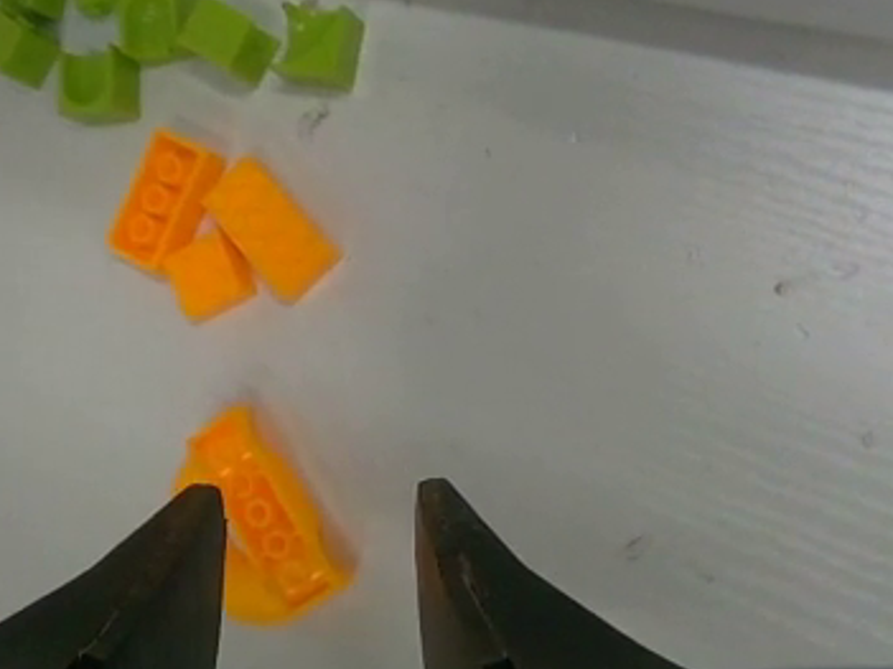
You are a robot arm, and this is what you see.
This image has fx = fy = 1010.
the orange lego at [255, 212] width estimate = 17 mm
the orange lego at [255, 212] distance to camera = 231 mm
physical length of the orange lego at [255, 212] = 34 mm
